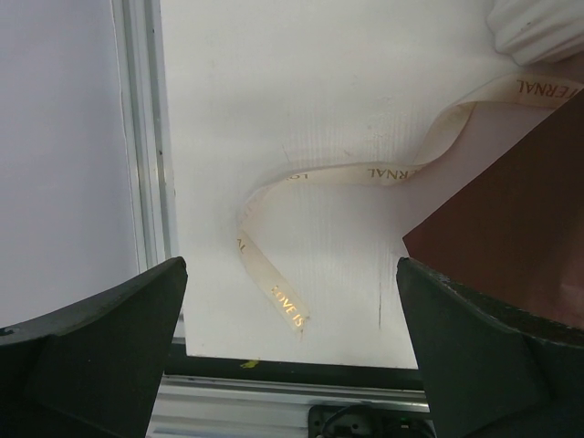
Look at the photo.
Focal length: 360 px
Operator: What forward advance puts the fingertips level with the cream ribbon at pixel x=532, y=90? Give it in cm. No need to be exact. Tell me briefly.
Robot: Approx. 19 cm.
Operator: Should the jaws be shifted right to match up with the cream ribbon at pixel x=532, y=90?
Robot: Yes.
